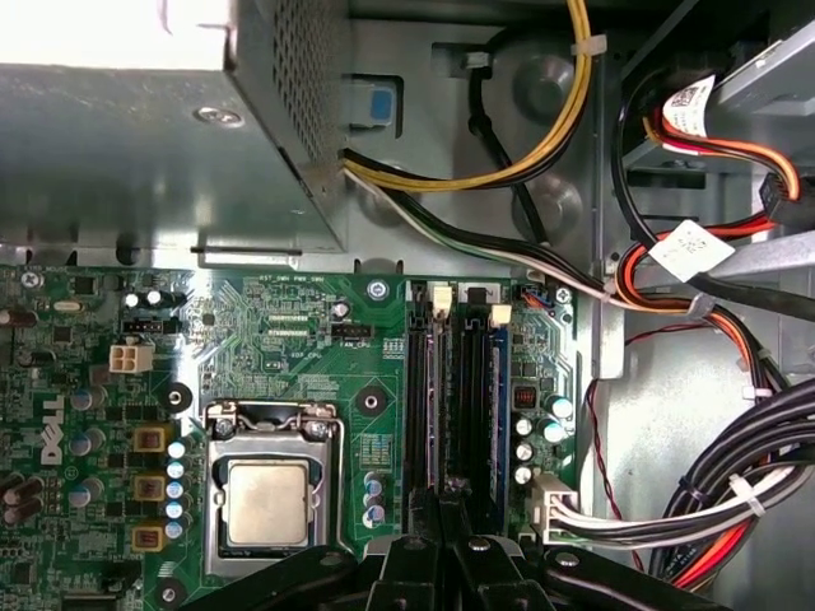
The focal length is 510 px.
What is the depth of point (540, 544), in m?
0.18
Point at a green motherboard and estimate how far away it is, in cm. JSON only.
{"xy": [148, 382], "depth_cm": 19.2}
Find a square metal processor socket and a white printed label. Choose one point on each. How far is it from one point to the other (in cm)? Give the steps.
Square metal processor socket: at (268, 514), depth ≈ 18.7 cm
White printed label: at (692, 251), depth ≈ 12.6 cm
Offset across the image ≈ 15.4 cm
Depth offset = 18.7 - 12.6 = 6.1 cm
Total distance = √(offset across the image² + depth offset²) = √(15.4² + 6.1²) = 16.6 cm
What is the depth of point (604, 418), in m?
0.21
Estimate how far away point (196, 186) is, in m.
0.11
